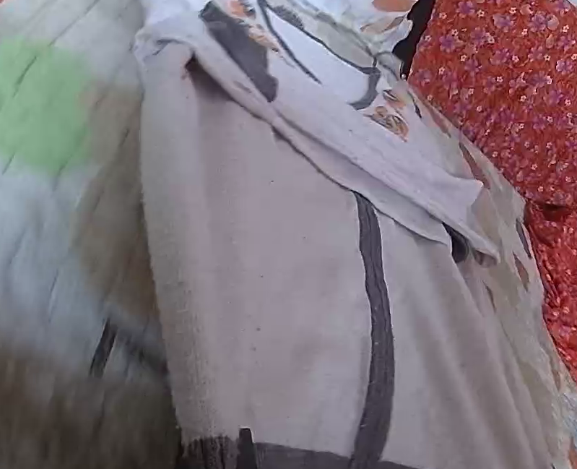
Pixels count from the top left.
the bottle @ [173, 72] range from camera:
not in view
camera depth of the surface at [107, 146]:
21 cm
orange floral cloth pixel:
[539, 87]
